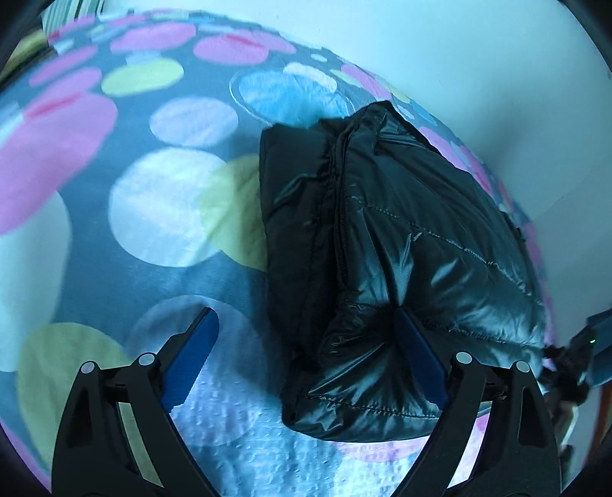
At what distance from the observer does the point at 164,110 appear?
150 millimetres

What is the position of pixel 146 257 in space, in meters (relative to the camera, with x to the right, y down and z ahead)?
(-0.083, 0.005, 0.101)

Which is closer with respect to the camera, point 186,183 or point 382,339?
point 382,339

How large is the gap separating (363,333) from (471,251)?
0.086 meters

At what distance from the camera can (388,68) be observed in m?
0.435

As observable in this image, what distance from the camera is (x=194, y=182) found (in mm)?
134

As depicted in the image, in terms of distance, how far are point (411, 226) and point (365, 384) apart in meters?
0.084

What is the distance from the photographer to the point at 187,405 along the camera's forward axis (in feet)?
0.261

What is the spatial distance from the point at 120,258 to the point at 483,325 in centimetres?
20.3

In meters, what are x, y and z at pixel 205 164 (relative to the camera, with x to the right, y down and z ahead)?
(-0.069, -0.057, 0.145)

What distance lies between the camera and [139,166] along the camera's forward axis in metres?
0.120

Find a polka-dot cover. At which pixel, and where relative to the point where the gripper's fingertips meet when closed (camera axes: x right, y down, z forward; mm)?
(153, 207), offset (-88, -58, -16)

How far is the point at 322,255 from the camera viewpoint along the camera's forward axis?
119 mm

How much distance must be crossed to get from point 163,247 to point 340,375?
0.351 feet

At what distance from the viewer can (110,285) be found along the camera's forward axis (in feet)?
0.281

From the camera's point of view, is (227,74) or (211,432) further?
(227,74)

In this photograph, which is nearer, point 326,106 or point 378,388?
point 378,388

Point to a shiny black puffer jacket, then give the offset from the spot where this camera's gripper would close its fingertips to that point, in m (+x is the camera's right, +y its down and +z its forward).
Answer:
(383,237), offset (0.038, -0.040, -0.018)

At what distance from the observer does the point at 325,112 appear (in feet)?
0.803
